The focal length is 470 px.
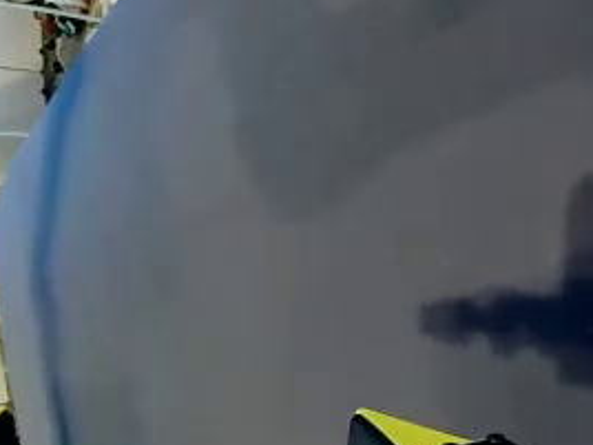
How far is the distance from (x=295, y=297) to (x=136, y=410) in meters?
0.32

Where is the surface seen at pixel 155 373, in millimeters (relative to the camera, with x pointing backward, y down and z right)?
(-510, 177, -160)

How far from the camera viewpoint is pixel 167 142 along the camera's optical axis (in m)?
0.49

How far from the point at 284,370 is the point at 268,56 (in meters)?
0.27

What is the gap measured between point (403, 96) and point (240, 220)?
18.6 centimetres

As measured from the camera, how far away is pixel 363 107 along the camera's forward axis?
334 mm

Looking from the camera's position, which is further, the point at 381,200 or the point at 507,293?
the point at 381,200

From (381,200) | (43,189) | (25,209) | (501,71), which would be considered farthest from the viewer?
(25,209)

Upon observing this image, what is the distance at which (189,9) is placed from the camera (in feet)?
1.53

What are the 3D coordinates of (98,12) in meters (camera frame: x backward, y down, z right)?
(-2.156, -1.146, -0.996)

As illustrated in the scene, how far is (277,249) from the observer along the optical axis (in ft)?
1.28

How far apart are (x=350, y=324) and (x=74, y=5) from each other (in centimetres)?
263.3

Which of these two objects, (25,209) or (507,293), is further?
(25,209)

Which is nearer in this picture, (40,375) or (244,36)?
(244,36)

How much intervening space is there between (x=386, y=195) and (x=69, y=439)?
2.354 ft

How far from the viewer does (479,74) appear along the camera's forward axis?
10.91 inches

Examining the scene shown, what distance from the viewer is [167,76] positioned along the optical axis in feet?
1.61

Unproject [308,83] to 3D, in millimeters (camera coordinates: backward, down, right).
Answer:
(-367, -111, 13)

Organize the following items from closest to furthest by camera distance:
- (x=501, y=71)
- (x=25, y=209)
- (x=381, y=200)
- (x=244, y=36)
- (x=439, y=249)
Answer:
1. (x=501, y=71)
2. (x=439, y=249)
3. (x=381, y=200)
4. (x=244, y=36)
5. (x=25, y=209)

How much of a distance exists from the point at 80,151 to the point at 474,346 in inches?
23.45

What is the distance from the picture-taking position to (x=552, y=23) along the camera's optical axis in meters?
0.24

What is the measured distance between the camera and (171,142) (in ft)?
1.60

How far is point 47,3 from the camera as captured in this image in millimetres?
2255
